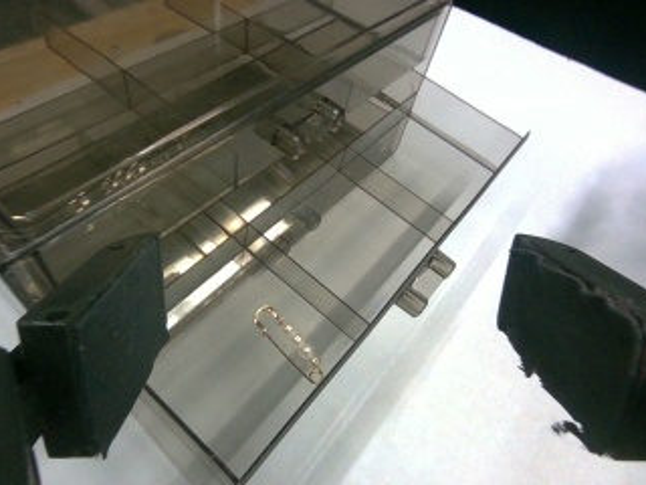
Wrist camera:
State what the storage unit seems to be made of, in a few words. Tinted transparent plastic
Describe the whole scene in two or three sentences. A smoky, see-through drawer unit with divided compartments stands on a white surface, and one of its drawers is pulled out. A thin, chain-like metallic item lies in the open drawer. Two dark gripper fingers reach in from the left and right edges of the view.
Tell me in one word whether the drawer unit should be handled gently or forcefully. Gently
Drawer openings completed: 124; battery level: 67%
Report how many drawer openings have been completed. 124 drawer openings have been completed.
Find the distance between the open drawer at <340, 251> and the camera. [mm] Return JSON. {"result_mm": 252}
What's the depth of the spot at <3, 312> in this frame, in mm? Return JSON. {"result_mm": 194}
